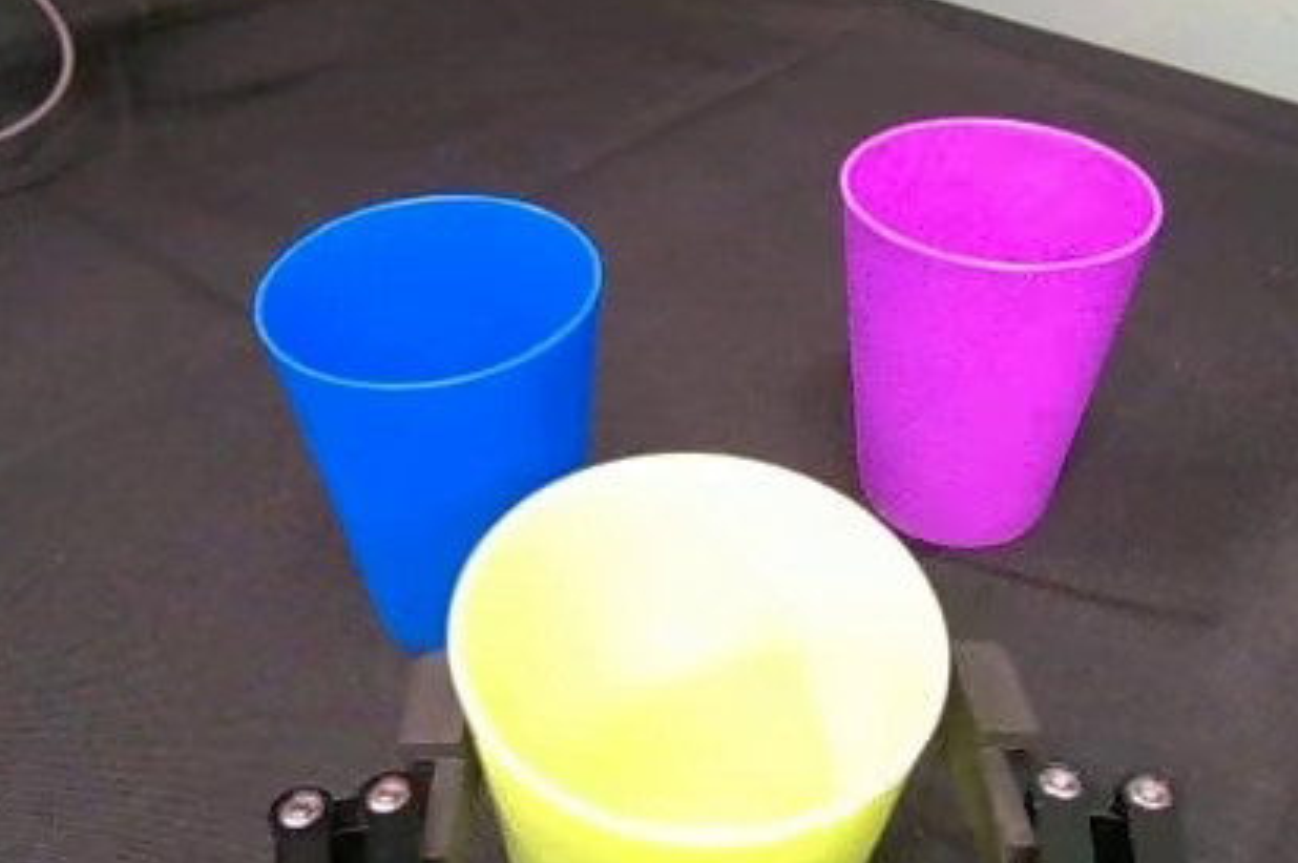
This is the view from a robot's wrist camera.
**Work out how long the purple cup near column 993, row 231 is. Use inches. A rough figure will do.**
4

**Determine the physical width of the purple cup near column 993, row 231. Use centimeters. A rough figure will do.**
5

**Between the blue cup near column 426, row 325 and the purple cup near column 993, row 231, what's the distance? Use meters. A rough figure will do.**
0.13

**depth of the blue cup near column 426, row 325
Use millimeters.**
268

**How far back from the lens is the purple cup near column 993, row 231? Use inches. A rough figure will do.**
12

